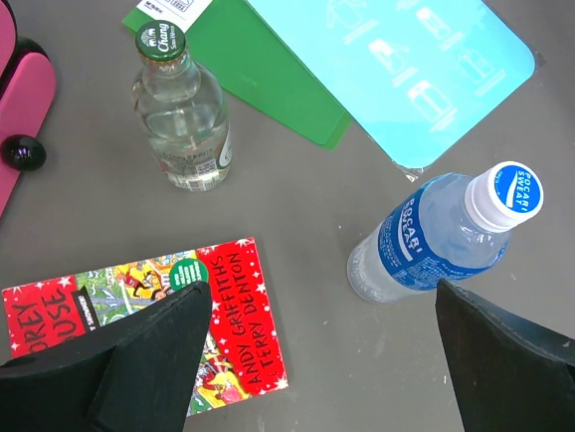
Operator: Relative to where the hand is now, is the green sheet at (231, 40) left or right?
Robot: left
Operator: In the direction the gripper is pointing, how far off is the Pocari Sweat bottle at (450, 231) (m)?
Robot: around 0.057 m
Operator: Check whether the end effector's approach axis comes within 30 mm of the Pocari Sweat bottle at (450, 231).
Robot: nope
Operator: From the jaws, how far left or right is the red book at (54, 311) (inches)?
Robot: left: 8.3 in
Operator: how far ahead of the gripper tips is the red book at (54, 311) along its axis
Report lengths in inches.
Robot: around 2.7 in
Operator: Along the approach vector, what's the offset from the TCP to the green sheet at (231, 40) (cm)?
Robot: around 34.4 cm
